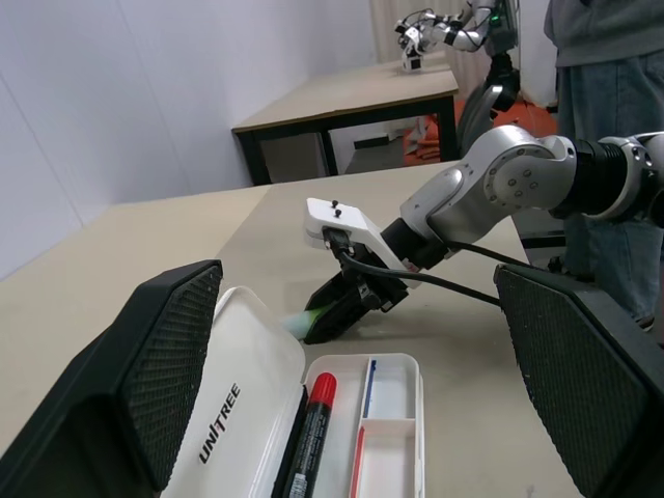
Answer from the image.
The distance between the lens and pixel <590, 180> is 30.4 centimetres.
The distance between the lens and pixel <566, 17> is 92.6 centimetres.
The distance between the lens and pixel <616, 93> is 89.5 centimetres.
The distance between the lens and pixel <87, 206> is 76.2 centimetres.
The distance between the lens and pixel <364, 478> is 24.4 centimetres.
